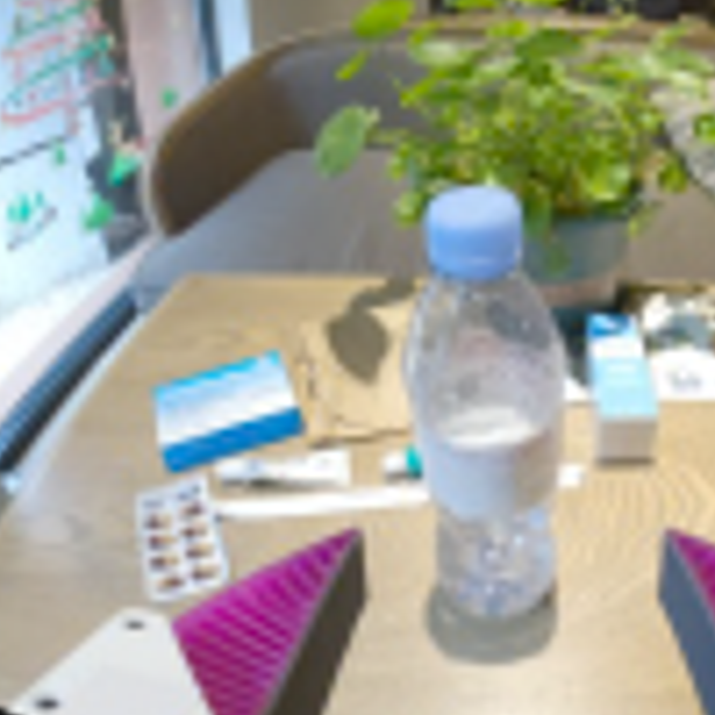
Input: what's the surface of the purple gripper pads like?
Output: they're covered in a row of parallel ridges or stripes.
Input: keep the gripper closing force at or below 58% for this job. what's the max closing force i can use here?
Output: 58%
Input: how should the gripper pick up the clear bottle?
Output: grip it gently around the body so the thin plastic doesn't get crushed, and keep it level.
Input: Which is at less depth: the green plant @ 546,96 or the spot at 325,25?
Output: the green plant @ 546,96
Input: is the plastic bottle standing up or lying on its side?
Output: standing upright
